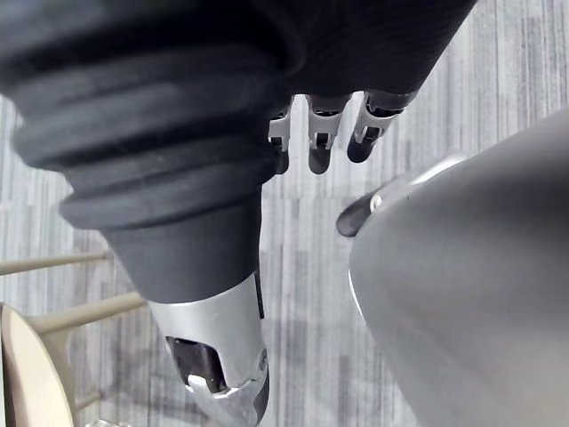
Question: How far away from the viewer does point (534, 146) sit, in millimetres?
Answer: 74 mm

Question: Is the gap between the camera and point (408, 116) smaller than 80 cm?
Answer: yes

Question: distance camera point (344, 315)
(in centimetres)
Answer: 58.7 cm

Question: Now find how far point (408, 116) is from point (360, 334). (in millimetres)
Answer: 477 mm

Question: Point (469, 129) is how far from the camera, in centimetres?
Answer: 53.8 cm

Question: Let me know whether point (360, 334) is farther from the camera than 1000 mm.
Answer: no

